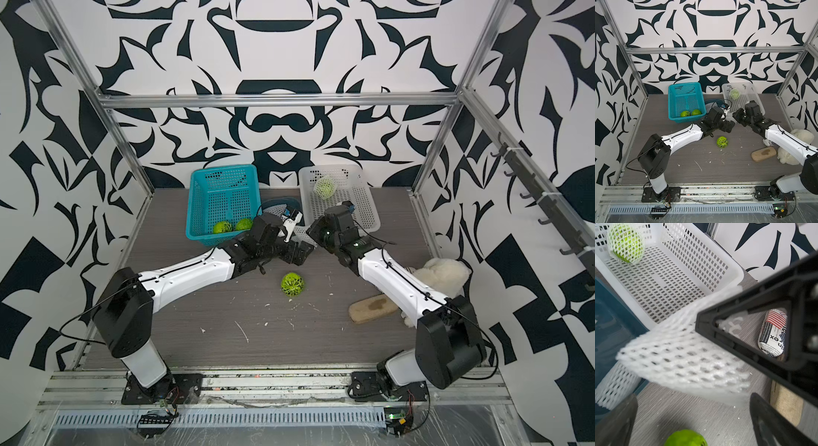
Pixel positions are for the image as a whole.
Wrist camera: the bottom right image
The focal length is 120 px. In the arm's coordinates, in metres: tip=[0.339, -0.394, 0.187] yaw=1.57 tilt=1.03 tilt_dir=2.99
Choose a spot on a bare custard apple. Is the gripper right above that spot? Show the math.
Bare custard apple: at (686, 438)
Spot straight below the gripper: (669, 406)
Error right in the picture: about 0.022 m
Error up in the picture: about -0.038 m
Picture right, in the arm's axes = (cos(yaw), sin(yaw)) = (cos(1.57), sin(1.57)) = (0.001, 1.000)
Picture up, in the arm's axes = (-sin(yaw), cos(yaw)) = (-1.000, 0.001)
Move = error right * picture right + error up * picture up = 0.022 * (0.001, 1.000) + (-0.038) * (-1.000, 0.001) = (0.038, 0.022) m
New position = tip + move = (0.339, -0.394) + (0.038, 0.022) = (0.377, -0.372) m
Length of the move = sqrt(0.038^2 + 0.022^2) = 0.044 m
Lined up (within 0.02 m)? 0.044 >= 0.02, so no
